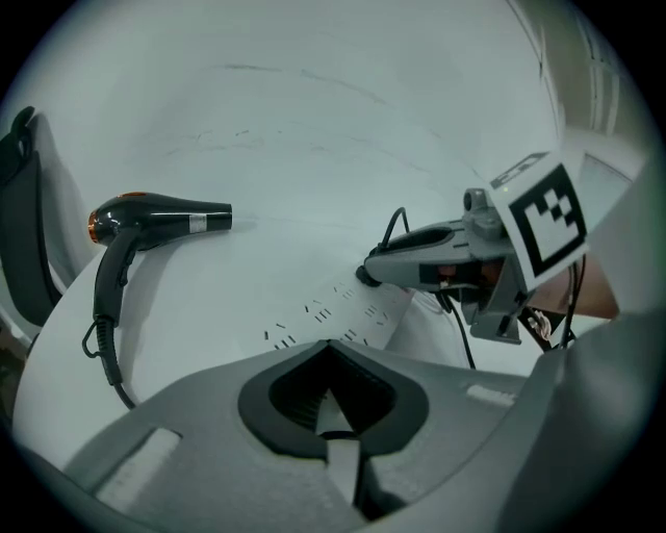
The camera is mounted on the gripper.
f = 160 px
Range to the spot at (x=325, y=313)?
I'd say 14.4 cm.

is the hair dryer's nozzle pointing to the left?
no, the hair dryer's nozzle points to the right.

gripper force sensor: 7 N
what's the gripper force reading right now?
7 N

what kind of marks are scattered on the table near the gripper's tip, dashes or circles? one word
dashes

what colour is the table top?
white

